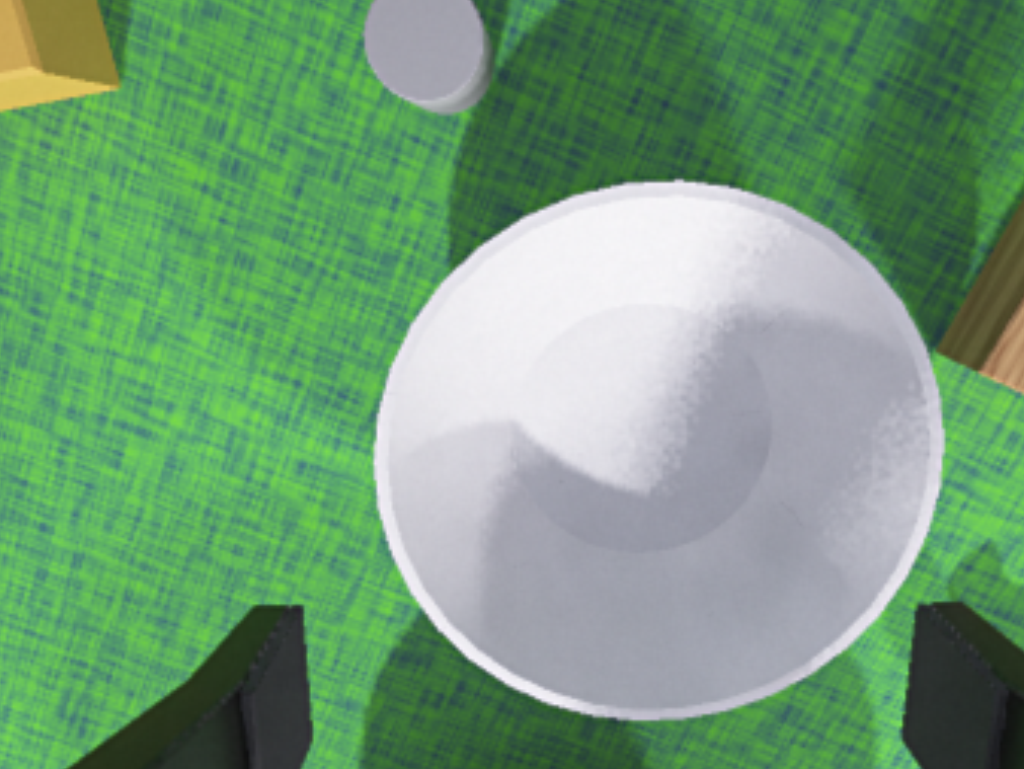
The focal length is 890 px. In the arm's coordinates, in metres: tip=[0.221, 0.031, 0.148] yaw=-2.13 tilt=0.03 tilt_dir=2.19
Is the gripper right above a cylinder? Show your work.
Cylinder: pixel (429, 44)
Spot straight below the gripper: (580, 447)
Gap right in the picture ≈ -0.032 m
Gap up in the picture ≈ 0.094 m
Picture right, in the arm's axes = (cos(yaw), sin(yaw)) = (cos(-2.13), sin(-2.13)) = (-0.531, -0.848)
Picture up, in the arm's axes = (-sin(yaw), cos(yaw)) = (0.848, -0.531)
Move = gap right * picture right + gap up * picture up = -0.032 * (-0.531, -0.848) + 0.094 * (0.848, -0.531) = (0.097, -0.023) m
Target = tip + move = (0.221, 0.031) + (0.097, -0.023) = (0.318, 0.008) m
Length of the move = sqrt(0.097^2 + (-0.023)^2) = 0.100 m
Lined up (within 0.02 m)? 0.100 >= 0.02, so no
